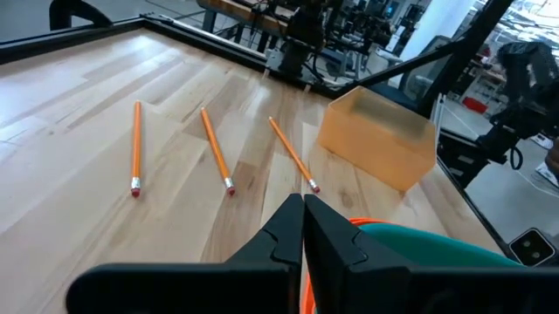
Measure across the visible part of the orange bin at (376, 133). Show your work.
Actual size ≈ 18.1 cm
Edges: (328, 106), (432, 166)
Size in pixels = √((432 - 328)² + (166 - 106)²) = 120 px
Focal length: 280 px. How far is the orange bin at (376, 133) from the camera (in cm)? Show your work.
Distance from the camera = focal length · actual size / size in pixels = 280 · 18.1 / 120 = 42.2 cm
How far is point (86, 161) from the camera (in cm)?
26.8
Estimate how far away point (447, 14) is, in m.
3.241
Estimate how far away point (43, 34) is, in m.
0.426
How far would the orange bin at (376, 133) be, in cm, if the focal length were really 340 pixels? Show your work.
Distance from the camera = focal length · actual size / size in pixels = 340 · 18.1 / 120 = 51.3 cm
